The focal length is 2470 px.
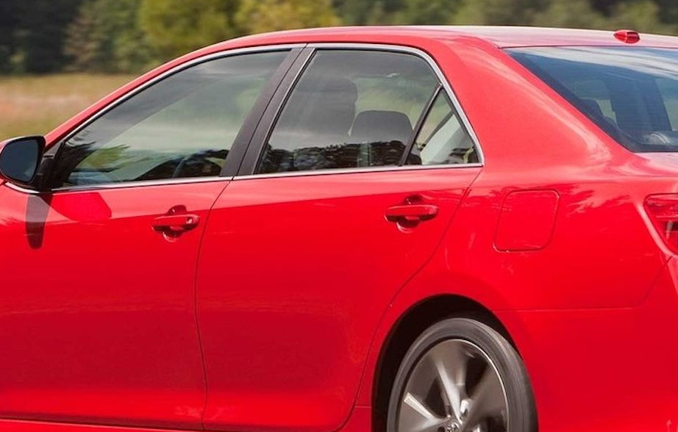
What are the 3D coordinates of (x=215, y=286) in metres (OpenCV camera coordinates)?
(-0.40, 0.23, 8.10)

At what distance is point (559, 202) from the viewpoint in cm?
707

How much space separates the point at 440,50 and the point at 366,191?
544 mm

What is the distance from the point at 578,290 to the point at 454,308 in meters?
0.59

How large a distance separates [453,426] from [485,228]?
611 millimetres

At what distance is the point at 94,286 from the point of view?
850 cm

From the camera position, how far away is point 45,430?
8645 millimetres

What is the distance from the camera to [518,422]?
23.2 feet

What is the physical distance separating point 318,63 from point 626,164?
59.2 inches

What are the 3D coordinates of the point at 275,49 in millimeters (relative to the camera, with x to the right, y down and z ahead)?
(-214, -563, 8364)

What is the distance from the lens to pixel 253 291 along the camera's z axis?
7970 mm

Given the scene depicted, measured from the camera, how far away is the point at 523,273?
7.11 metres

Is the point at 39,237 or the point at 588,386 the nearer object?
the point at 588,386

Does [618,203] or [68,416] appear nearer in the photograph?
[618,203]

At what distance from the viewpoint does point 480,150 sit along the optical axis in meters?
7.43

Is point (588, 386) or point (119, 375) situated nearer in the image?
point (588, 386)

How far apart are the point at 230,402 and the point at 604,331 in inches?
63.8

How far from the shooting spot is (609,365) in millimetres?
6897

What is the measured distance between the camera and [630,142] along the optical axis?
23.4 feet

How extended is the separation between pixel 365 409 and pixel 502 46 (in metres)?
1.22

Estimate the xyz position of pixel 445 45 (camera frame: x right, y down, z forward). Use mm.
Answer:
(339, -545, 7862)
